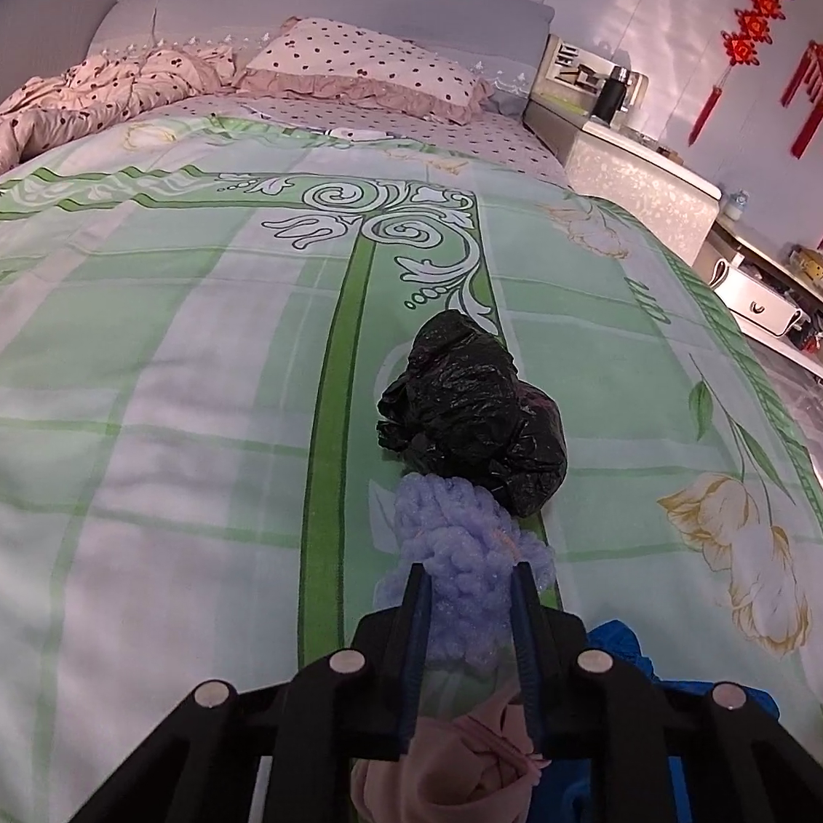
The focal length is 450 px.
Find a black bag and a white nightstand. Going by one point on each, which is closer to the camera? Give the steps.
Black bag: at (459, 412), depth ≈ 15.3 cm
White nightstand: at (677, 205), depth ≈ 94.7 cm
Depths: 15.3 < 94.7
Closer: black bag
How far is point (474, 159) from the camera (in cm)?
49.6
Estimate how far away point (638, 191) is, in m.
0.927
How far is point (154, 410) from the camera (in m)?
0.164
